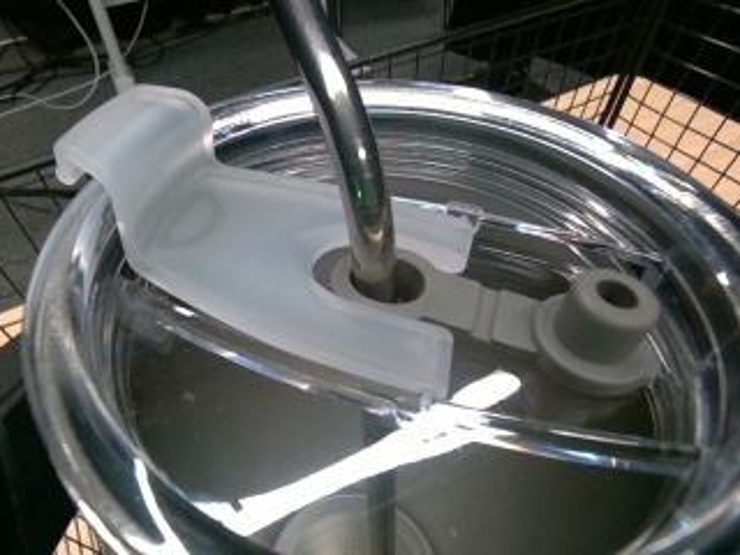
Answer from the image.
distance camera to the surface at [38, 65]: 6.0 feet
depth order the surface at [234, 35] vs the surface at [52, 65] - farther: The surface at [234, 35]
3D dist the surface at [52, 65] to the surface at [234, 35]: 2.4 feet
the surface at [274, 42] depth: 6.8 feet
